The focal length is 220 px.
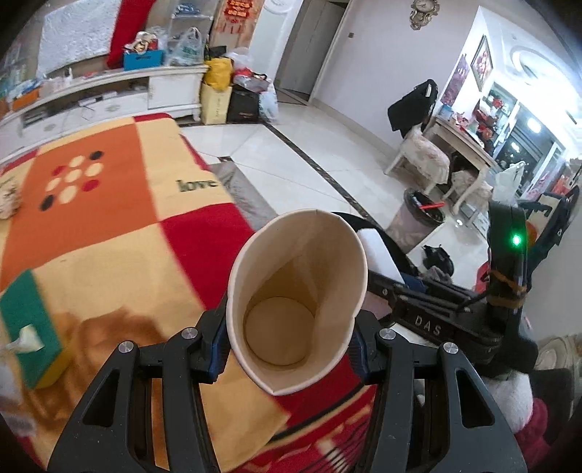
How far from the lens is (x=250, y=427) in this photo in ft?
0.405

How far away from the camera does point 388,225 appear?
1334 millimetres

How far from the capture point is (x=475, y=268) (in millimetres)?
1452

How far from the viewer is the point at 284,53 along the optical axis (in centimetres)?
285.7

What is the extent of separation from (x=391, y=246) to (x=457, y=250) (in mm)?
1707

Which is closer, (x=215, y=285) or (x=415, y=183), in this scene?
(x=215, y=285)

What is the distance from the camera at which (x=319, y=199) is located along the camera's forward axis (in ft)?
4.155

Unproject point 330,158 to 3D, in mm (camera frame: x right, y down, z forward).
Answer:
(345, -652, 1727)

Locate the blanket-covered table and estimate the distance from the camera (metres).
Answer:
[109, 226], 0.196 metres

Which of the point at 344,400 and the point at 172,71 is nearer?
the point at 344,400

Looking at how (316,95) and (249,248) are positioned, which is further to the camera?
(316,95)

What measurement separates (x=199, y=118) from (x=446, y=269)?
205.3 centimetres

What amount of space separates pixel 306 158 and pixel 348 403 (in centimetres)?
161.5

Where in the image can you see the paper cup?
(297, 302)

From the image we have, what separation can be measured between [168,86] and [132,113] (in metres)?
0.325

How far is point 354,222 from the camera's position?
377 millimetres

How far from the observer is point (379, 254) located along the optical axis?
0.210 m

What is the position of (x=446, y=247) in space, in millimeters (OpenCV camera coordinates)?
(1275, 72, 1481)

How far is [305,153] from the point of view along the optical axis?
164.5 centimetres
